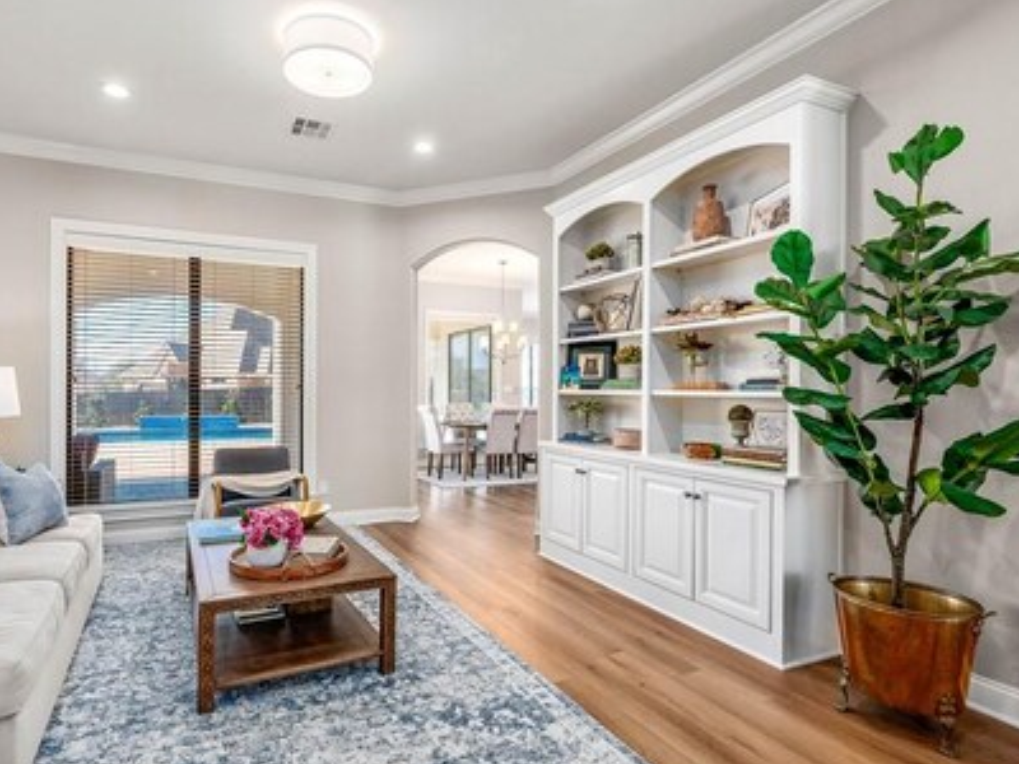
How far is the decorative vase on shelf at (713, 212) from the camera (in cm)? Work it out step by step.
Edges: (710, 183), (710, 240)
True size ≈ 30.2 cm
Size in pixels = 240 - 183 = 57 px
Focal length ≈ 610 px
Distance = focal length · true size / size in pixels = 610 · 30.2 / 57 = 323.2 cm
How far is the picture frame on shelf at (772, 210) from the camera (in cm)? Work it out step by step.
Edges: (788, 185), (750, 234)
True size ≈ 30.5 cm
Size in pixels = √((788 - 750)² + (234 - 185)²) = 62 px
Distance = focal length · true size / size in pixels = 610 · 30.5 / 62 = 300.1 cm
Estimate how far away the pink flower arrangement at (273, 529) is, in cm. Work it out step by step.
Edges: (241, 526), (305, 526)
True size ≈ 26.3 cm
Size in pixels = 305 - 241 = 64 px
Distance = focal length · true size / size in pixels = 610 · 26.3 / 64 = 250.7 cm
